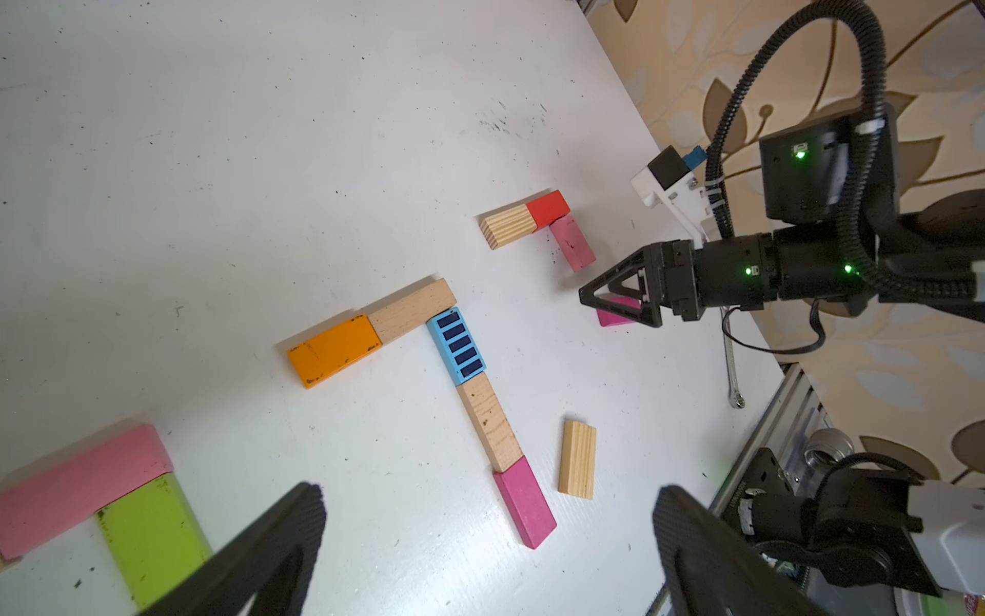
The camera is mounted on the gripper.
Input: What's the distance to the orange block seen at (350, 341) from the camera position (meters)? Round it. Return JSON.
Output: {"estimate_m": 0.25}
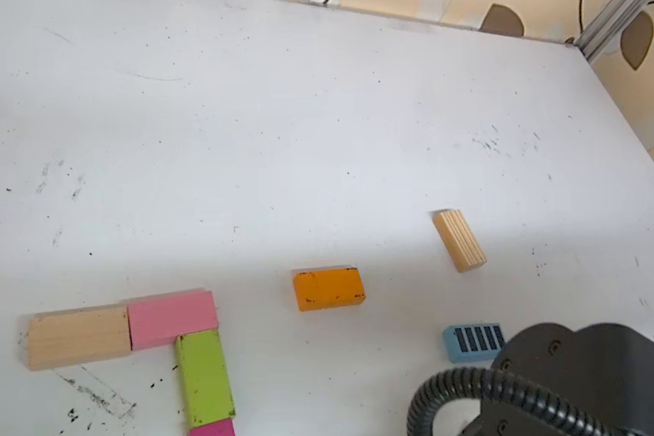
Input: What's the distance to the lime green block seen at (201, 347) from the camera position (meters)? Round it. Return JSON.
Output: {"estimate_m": 0.35}
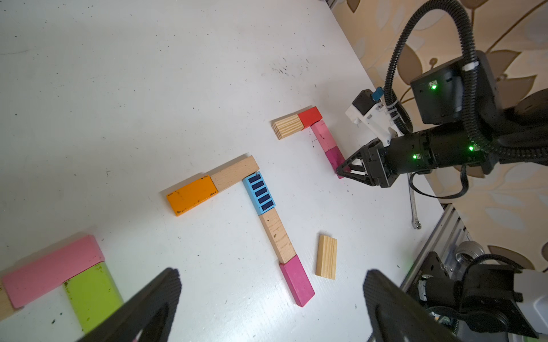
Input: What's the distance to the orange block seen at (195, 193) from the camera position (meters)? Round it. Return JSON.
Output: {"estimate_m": 0.25}
